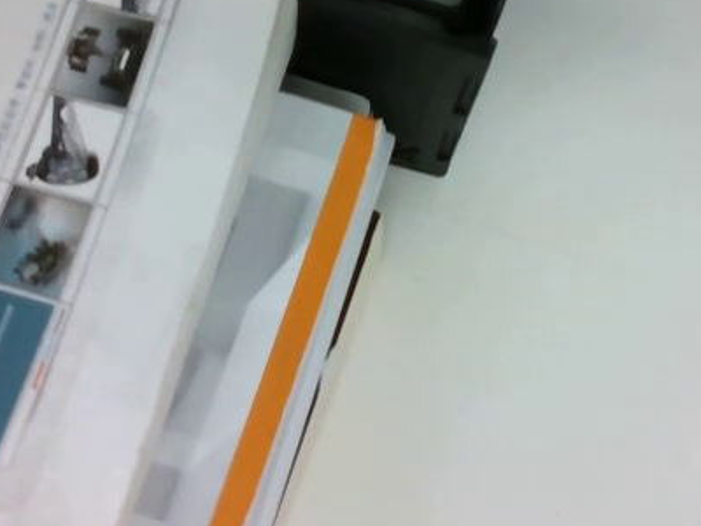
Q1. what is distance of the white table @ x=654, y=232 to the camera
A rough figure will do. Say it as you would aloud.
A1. Thirty-seven centimetres

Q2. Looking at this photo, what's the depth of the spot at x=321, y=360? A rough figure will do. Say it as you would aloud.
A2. Thirty-one centimetres

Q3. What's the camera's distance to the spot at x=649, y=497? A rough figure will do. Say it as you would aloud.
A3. Thirty-four centimetres

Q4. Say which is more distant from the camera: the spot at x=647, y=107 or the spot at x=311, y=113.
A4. The spot at x=647, y=107

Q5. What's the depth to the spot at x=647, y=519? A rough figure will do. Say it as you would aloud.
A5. Thirty-four centimetres

